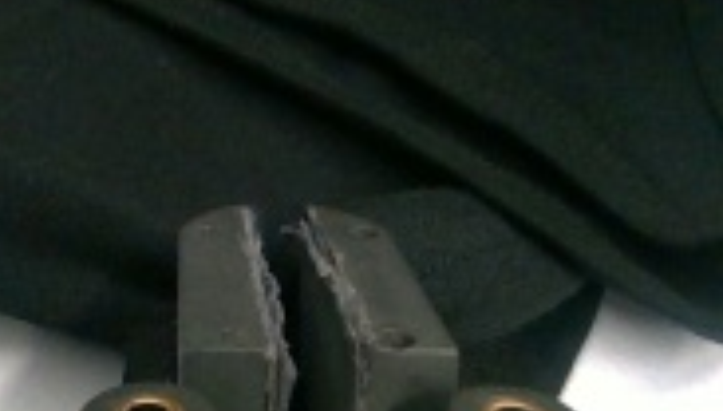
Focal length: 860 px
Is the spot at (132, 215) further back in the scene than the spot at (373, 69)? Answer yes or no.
no
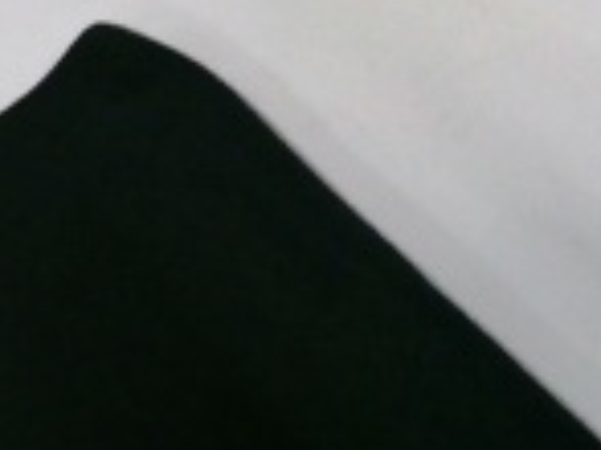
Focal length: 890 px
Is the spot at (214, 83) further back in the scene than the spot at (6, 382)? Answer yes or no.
yes
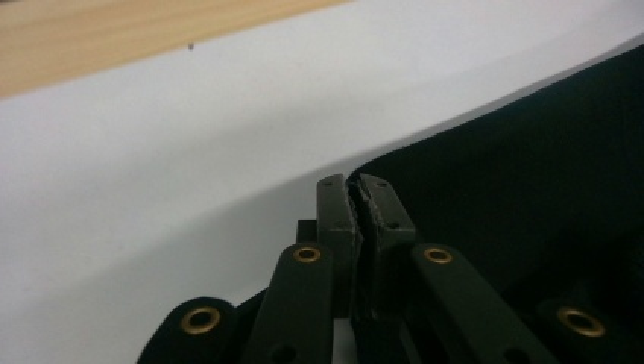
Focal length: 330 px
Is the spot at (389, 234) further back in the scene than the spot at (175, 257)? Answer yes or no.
no
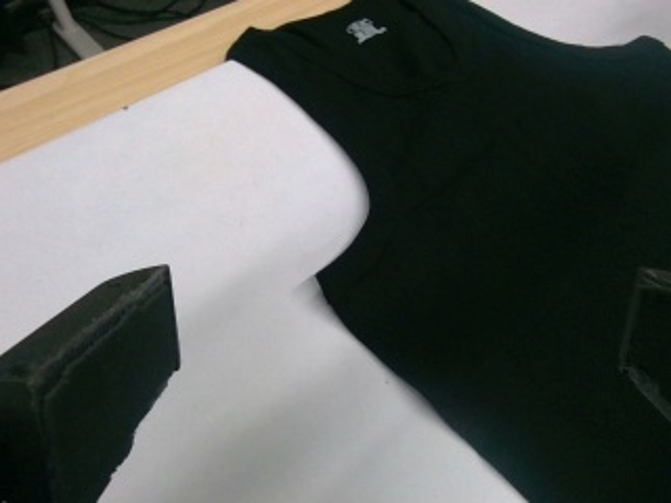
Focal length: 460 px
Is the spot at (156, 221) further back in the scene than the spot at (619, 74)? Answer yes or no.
no
